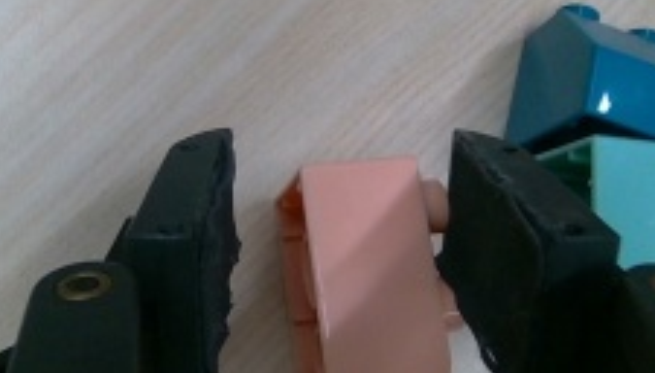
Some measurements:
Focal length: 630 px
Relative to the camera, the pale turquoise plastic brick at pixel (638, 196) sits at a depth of 10.8 cm.
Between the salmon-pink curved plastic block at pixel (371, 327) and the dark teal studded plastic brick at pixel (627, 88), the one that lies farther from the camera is the dark teal studded plastic brick.
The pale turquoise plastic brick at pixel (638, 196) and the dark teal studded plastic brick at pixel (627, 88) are 1.9 cm apart.
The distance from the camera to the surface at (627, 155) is 10.9 cm.
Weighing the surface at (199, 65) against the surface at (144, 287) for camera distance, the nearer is the surface at (144, 287).
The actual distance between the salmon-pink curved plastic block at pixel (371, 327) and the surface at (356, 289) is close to 0.5 cm.
